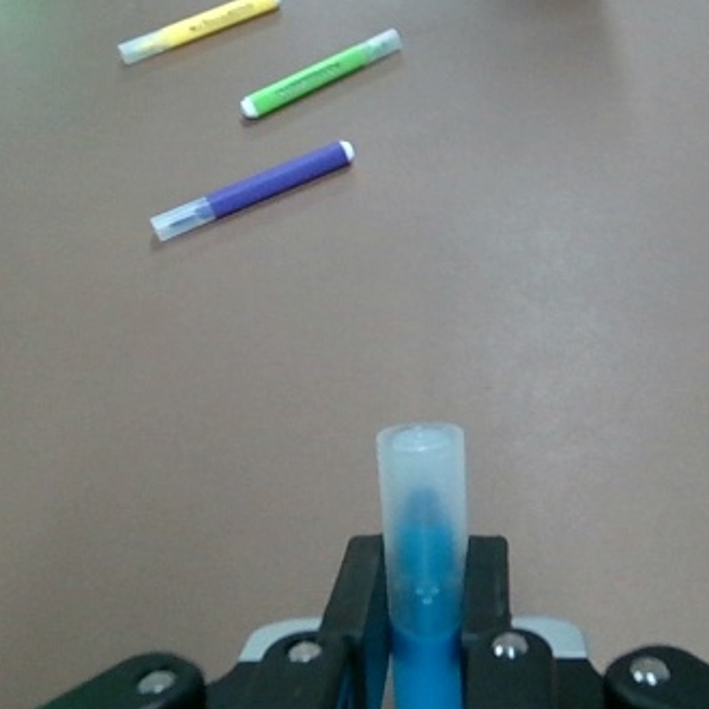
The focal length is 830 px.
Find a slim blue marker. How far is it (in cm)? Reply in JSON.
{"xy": [288, 175], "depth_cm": 52.2}
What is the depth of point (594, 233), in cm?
49.3
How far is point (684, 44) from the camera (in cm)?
62.4
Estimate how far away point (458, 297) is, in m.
0.46
